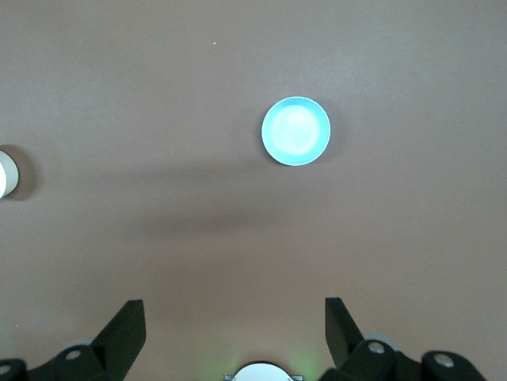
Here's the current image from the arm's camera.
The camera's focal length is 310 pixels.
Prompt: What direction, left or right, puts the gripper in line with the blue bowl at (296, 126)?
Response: Right

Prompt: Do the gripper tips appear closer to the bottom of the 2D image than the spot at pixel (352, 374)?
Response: No

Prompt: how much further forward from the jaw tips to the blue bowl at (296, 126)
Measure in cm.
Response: About 41.9cm

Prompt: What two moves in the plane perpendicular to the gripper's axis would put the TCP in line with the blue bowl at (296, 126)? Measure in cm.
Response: Right 9.1cm, then up 13.2cm

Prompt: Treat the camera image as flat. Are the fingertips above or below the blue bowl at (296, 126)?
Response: Below

